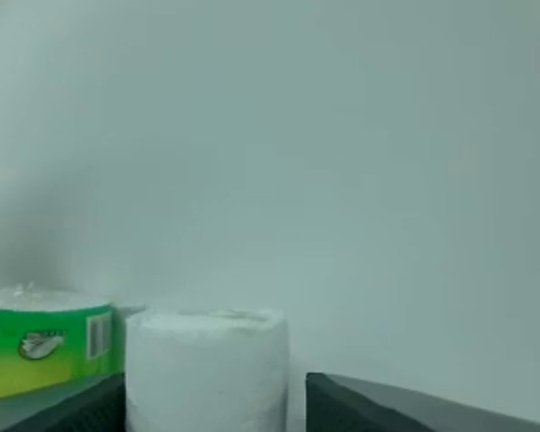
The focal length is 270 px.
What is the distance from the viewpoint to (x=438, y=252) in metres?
0.13

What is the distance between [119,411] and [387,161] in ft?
0.53

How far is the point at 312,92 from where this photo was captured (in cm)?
15.9

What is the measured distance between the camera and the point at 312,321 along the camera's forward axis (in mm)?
136

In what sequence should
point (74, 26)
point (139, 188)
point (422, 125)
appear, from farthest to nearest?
point (74, 26) > point (139, 188) > point (422, 125)

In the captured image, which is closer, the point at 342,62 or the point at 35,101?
the point at 342,62

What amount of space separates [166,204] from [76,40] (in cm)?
25.2

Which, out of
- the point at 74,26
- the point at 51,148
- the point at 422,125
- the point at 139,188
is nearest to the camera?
the point at 422,125

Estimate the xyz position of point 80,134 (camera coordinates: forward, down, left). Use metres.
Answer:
(0.199, -0.077, 0.163)

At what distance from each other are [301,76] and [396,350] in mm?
161

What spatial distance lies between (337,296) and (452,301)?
59 millimetres

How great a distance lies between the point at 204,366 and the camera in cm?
6.3

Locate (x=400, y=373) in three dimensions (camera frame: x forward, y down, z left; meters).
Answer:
(0.122, 0.077, -0.069)

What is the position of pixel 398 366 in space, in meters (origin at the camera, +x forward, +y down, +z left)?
(0.123, 0.073, -0.068)

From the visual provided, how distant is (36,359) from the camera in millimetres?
82

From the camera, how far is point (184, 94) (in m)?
0.18

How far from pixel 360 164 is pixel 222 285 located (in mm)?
101

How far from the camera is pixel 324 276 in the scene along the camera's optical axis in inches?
5.48

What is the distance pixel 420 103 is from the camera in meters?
0.14

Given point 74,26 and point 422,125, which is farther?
point 74,26

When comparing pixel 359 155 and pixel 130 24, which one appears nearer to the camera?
pixel 359 155

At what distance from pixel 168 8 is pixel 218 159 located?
0.546 ft

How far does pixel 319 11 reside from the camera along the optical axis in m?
0.17
